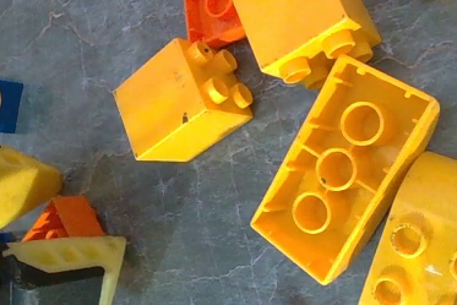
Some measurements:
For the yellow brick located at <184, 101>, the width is 5.1 cm.
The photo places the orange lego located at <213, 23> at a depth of 19.5 cm.
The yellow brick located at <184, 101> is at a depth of 17.1 cm.
